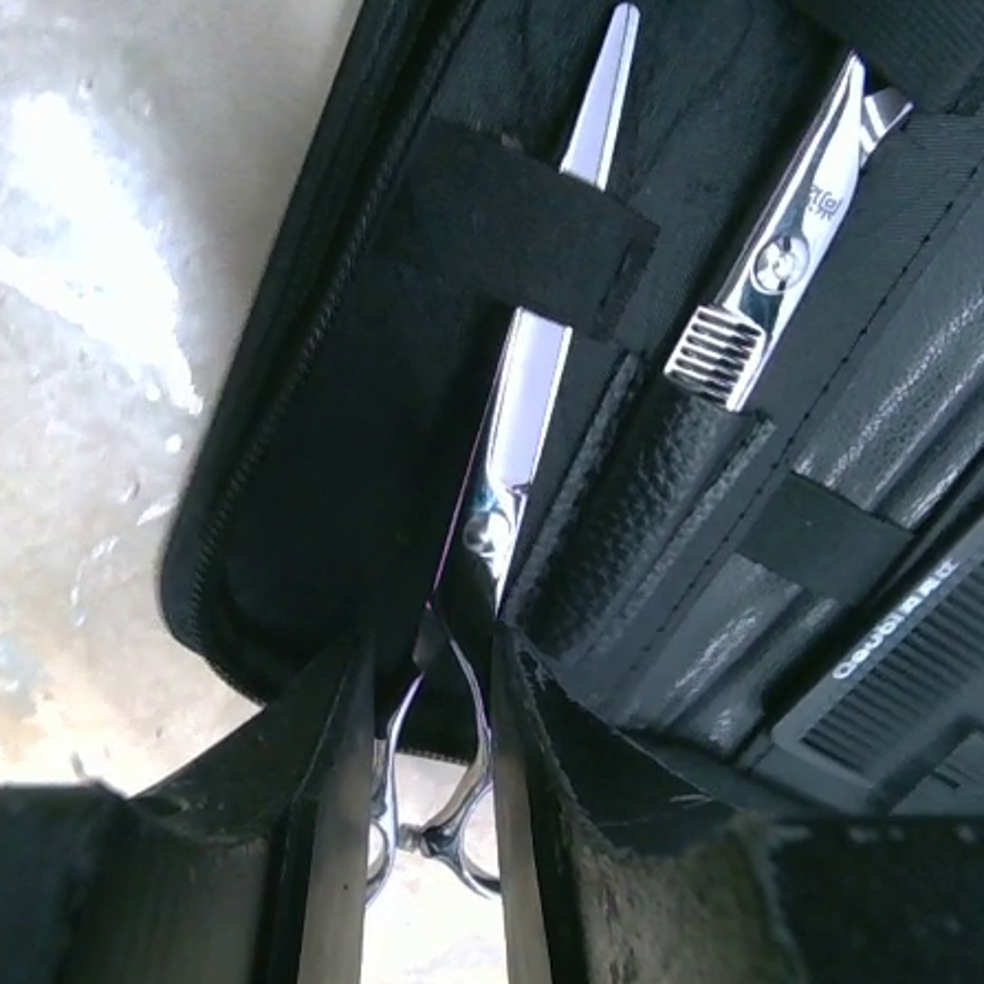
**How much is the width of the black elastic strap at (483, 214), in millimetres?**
Looks like 19mm.

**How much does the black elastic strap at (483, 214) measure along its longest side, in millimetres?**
Maybe 37mm.

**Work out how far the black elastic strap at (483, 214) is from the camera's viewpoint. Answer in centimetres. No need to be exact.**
The depth is 12cm.

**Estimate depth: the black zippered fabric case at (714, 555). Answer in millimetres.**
I'd estimate 153mm.

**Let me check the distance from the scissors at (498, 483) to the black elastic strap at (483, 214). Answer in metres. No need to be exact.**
0.04m

